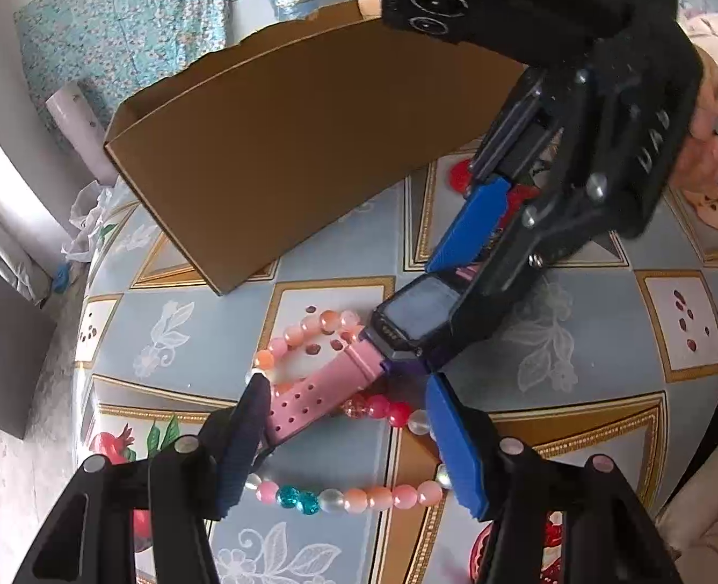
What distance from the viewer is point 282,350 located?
0.166 metres

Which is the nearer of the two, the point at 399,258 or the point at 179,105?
the point at 179,105

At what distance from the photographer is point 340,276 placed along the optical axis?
0.191 meters

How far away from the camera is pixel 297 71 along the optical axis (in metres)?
0.138

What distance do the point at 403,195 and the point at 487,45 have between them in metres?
0.135

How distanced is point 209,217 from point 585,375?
21.0cm

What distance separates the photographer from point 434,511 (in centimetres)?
11.1

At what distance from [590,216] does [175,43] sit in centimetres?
212.1

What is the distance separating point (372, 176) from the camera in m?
0.213

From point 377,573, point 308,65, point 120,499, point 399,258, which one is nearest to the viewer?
point 120,499

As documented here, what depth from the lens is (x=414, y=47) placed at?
16.3cm

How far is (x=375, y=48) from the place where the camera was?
0.151m

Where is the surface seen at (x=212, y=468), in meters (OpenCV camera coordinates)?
(-0.038, 0.046, 0.072)

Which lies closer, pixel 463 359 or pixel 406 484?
pixel 406 484

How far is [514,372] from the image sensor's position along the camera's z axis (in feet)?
0.454

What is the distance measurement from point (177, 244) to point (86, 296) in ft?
0.653

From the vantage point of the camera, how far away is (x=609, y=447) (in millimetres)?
105

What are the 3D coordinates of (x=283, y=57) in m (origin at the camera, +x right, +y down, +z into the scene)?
(-0.035, -0.115, 0.129)

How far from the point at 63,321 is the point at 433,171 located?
156.5cm

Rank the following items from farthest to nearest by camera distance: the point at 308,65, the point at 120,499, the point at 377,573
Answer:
the point at 308,65 > the point at 377,573 > the point at 120,499

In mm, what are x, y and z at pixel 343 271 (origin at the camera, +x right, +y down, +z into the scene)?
(-9, -12, 193)

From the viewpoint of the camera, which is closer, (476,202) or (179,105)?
(179,105)

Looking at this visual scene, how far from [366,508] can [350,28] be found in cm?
23.2
